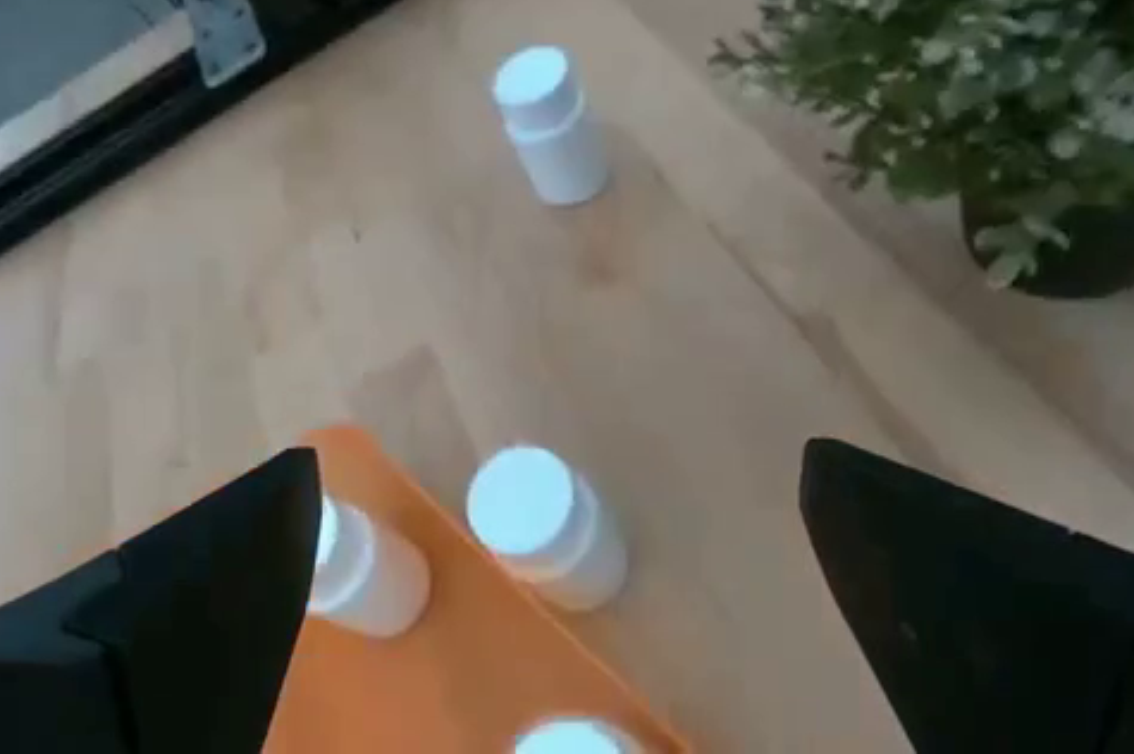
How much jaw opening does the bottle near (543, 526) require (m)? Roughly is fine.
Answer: ~0.04 m
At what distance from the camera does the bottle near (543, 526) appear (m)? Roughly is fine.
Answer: ~0.24 m
